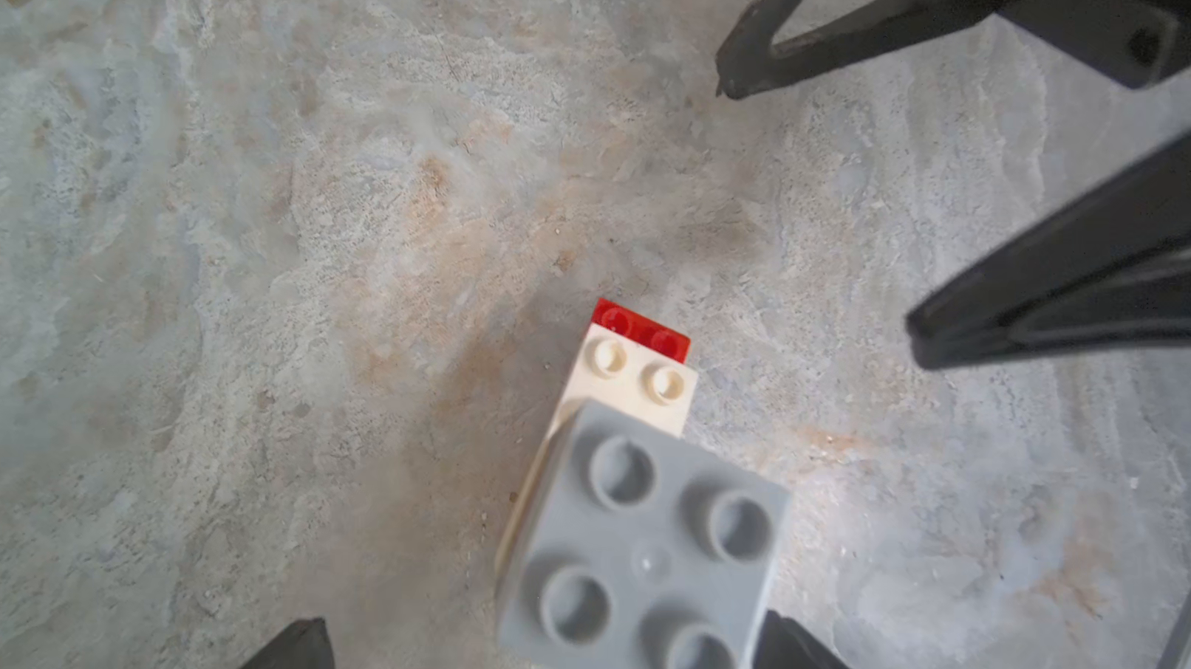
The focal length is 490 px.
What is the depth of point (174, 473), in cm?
15.9
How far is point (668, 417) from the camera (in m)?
0.12
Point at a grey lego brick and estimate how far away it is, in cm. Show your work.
Location: (633, 589)
Edge pixels: (528, 515), (760, 620)
Size in the image = sqrt((760 - 528)**2 + (620 - 515)**2) = 255 px
True size ~ 3.1 cm
Distance = focal length * true size / size in the image = 490 * 3.1 / 255 = 6.0 cm
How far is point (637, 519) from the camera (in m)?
0.06
